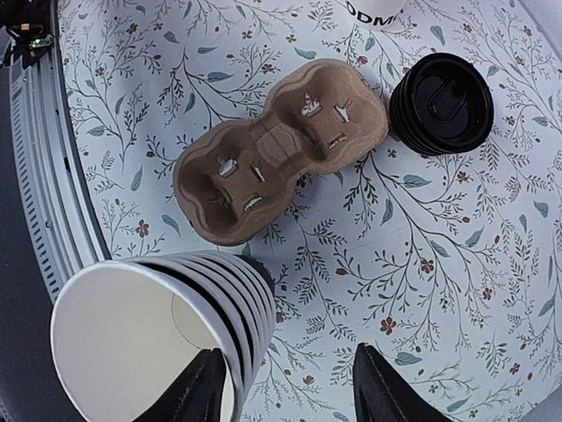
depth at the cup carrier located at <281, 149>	262 millimeters.
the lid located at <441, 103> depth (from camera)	230 millimeters.
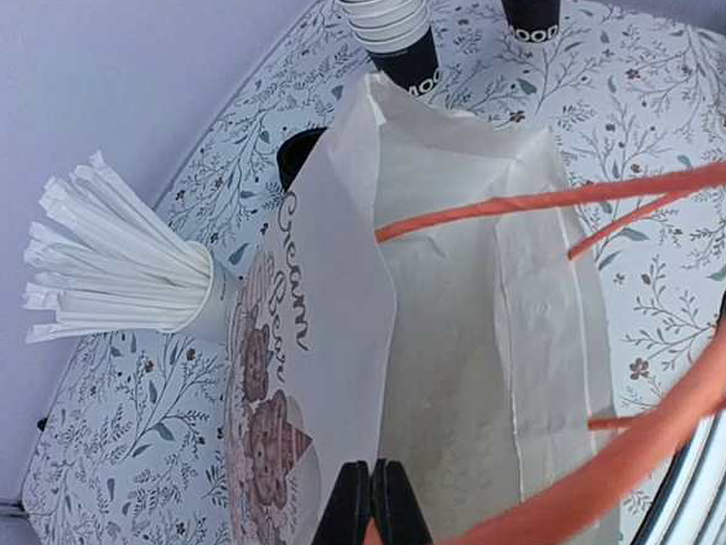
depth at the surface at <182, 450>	412 millimeters.
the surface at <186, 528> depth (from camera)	373 millimeters.
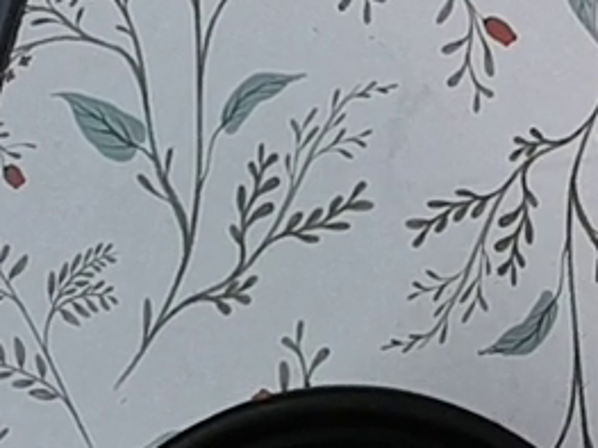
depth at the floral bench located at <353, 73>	229 millimeters.
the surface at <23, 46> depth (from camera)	237 millimeters.
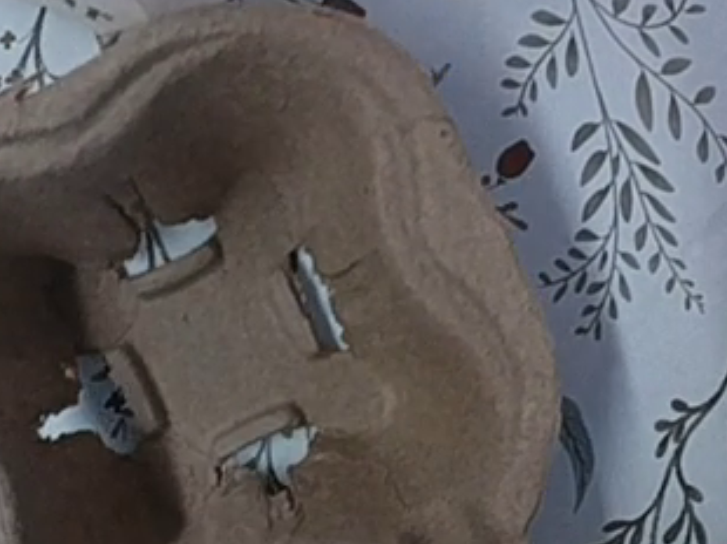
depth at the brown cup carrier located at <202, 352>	154 millimeters.
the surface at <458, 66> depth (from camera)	168 millimeters.
